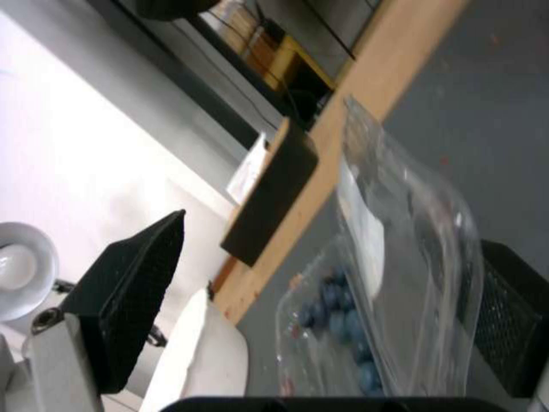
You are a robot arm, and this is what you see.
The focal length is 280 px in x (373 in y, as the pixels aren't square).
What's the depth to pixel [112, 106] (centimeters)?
57.0 cm
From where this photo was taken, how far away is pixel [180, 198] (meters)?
0.645 m
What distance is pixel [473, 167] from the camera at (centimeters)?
21.8 cm
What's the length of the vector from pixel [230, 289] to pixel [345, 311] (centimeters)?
44.3 cm
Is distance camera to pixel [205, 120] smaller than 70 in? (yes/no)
Yes
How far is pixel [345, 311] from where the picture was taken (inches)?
10.2 in
